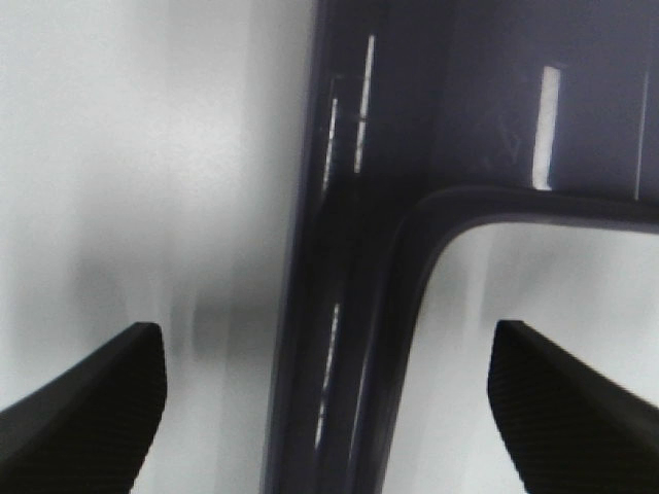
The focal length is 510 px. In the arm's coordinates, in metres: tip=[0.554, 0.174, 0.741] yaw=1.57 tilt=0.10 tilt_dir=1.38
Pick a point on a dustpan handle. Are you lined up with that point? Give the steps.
Dustpan handle: pixel (341, 309)
Where the gripper would land: (315, 289)
Error right in the image: about 0.008 m
Error up in the image: about -0.007 m
Image right, in the arm's axes = (cos(yaw), sin(yaw)) = (cos(1.57), sin(1.57)) = (0.001, 1.000)
Image up, in the arm's axes = (-sin(yaw), cos(yaw)) = (-1.000, 0.001)
Move = error right * image right + error up * image up = 0.008 * (0.001, 1.000) + (-0.007) * (-1.000, 0.001) = (0.007, 0.008) m
Goal = tip + move = (0.554, 0.174) + (0.007, 0.008) = (0.561, 0.182) m
Length of the move = sqrt(0.007^2 + 0.008^2) = 0.011 m
Lined up (within 0.02 m)? 0.011 < 0.02, so yes
